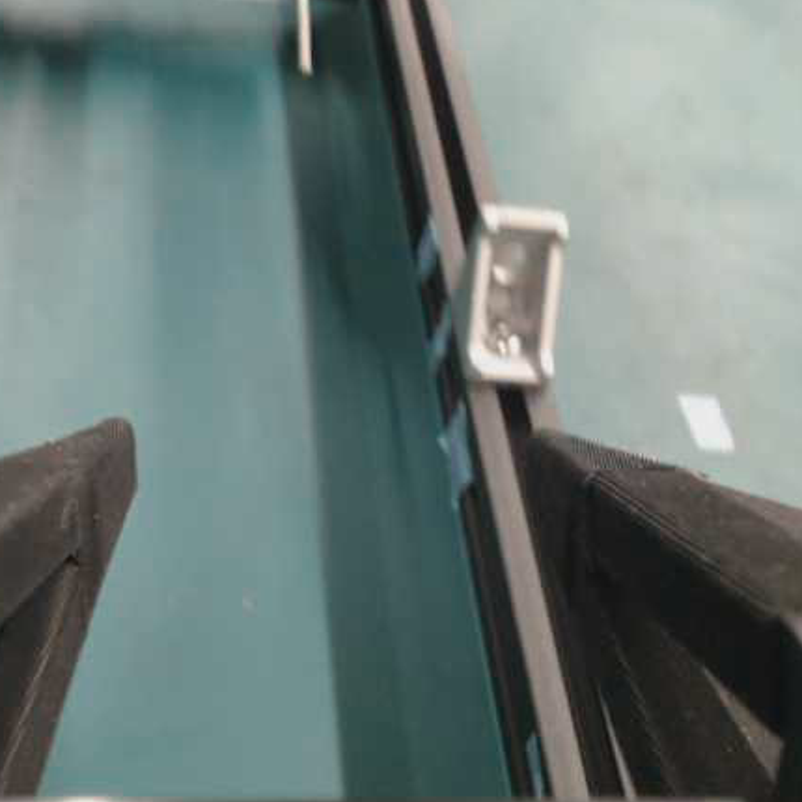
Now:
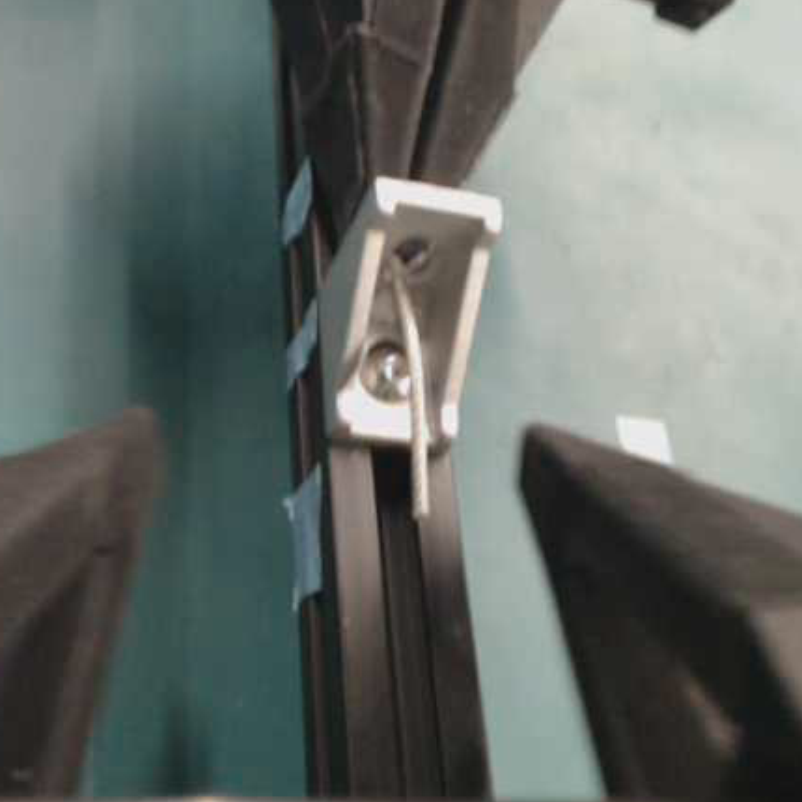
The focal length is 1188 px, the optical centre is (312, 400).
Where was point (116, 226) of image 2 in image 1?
[297, 287]
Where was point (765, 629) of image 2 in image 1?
on the gripper
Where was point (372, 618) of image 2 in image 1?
[507, 485]
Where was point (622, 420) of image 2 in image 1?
[682, 397]
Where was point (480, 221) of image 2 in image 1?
[554, 231]
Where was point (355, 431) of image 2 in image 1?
[484, 375]
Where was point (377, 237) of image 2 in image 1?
[487, 247]
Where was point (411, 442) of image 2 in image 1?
[522, 382]
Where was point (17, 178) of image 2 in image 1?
[226, 261]
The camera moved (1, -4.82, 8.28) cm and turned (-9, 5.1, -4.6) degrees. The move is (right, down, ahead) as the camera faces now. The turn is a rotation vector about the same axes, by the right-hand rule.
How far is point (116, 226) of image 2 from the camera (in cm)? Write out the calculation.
Match in image 1: (297, 287)
Lens distortion: small
Corrected for the turn = (297, 287) rotated by (9, -5.1, 4.6) degrees = (206, 88)
Shift in y = 88 - 226 = -138 px
Pixels from centre = 88 - 400 = -312 px
Depth = (focal length · move down - pixels from centre · move ahead) / shift = (1188 · (-4.82) - (-312) · 8.28) / (-138) = (-5726.16 - (-2583.36)) / (-138) = -3142.8 / (-138) = 22.8 cm
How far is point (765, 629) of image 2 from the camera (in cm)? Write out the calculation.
Match in image 1: it moves with the camera, so can't triangulate
Depth by eye ≈ 9.1 cm
